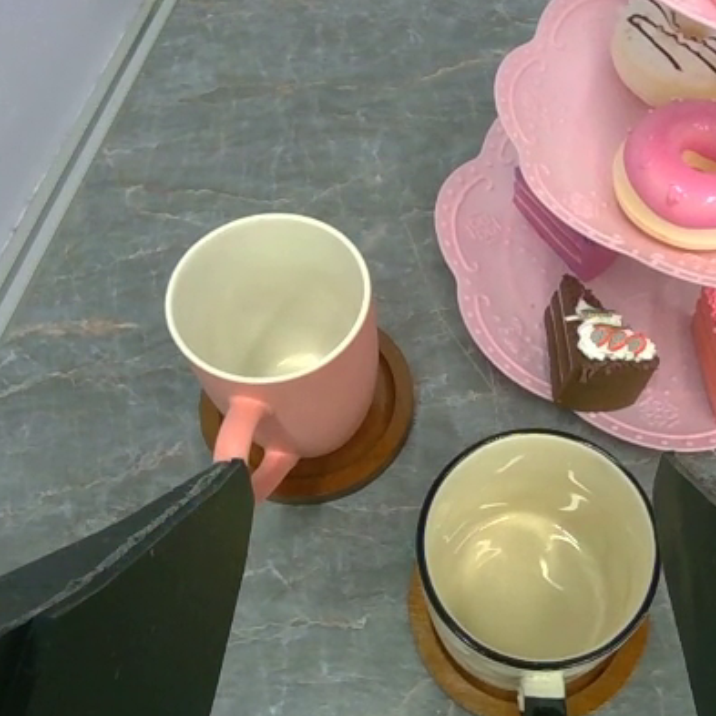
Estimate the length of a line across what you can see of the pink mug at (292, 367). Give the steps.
Real size: about 11.3 cm
Opposite edges: (241, 218), (322, 454)
Size in pixels = sqrt((322 - 241)^2 + (454 - 218)^2) = 250 px
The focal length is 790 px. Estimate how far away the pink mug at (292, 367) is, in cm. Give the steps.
Depth = focal length * real size / size in pixels = 790 * 11.3 / 250 = 35.7 cm
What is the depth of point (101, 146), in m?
0.506
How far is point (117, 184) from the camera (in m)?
0.489
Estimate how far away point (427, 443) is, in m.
0.405
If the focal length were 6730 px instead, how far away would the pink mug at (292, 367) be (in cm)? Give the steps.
Depth = focal length * real size / size in pixels = 6730 * 11.3 / 250 = 304.2 cm
